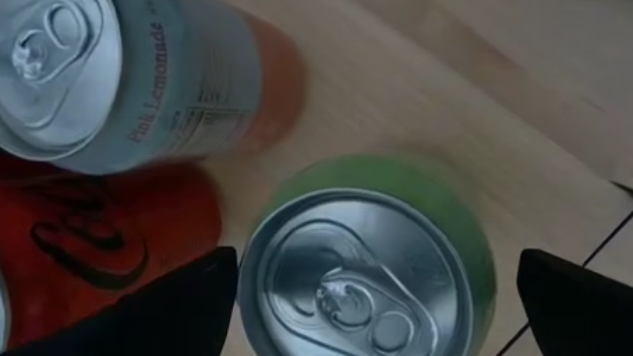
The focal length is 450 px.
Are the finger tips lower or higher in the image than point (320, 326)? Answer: The finger tips are higher in the image.
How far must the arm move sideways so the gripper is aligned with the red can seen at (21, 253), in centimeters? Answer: 10.7 cm left to line up with the red can seen at (21, 253).
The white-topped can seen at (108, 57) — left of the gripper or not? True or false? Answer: True
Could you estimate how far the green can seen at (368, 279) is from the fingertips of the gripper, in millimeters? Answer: Roughly 11 mm.
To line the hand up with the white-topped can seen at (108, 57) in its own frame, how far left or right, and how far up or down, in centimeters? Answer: To center the white-topped can seen at (108, 57) on the tool axis, the gripper moves 6.7 cm left and 4.9 cm up.
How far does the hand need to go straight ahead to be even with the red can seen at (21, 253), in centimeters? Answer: Approximately 2.3 cm.
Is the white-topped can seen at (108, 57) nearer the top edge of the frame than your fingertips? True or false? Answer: True.
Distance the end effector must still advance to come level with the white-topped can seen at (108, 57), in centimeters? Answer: About 1.8 cm along the axis.
